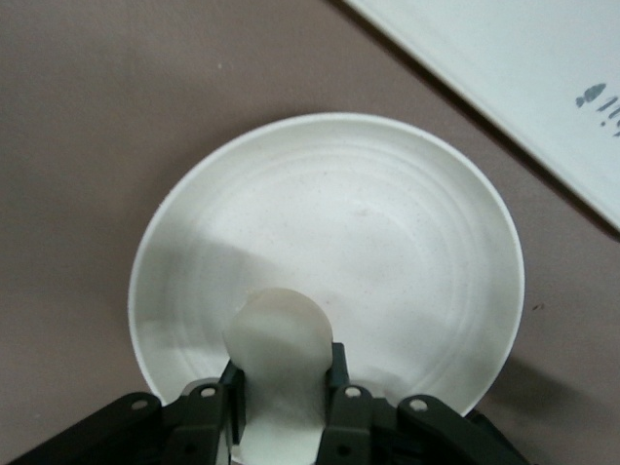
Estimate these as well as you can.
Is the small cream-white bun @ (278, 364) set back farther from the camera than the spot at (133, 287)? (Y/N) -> N.
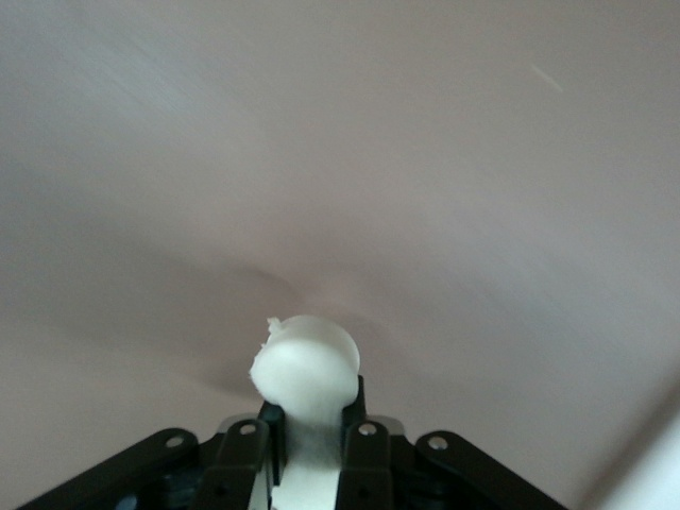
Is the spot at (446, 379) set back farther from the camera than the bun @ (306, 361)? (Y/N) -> Y.
